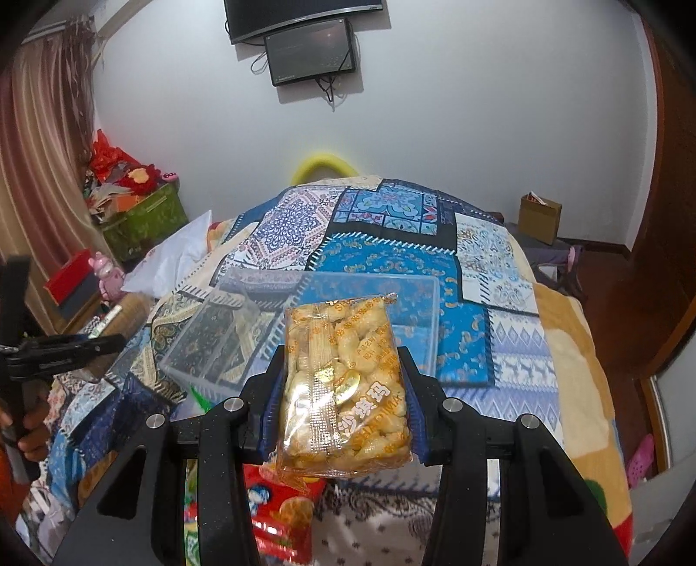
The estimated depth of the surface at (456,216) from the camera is 479 mm.
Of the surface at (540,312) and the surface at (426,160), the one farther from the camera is the surface at (426,160).
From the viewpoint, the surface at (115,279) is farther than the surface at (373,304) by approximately 674 mm.
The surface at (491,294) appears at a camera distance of 315 mm.
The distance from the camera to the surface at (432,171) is 1191 mm.
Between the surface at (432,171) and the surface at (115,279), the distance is 1506 mm.
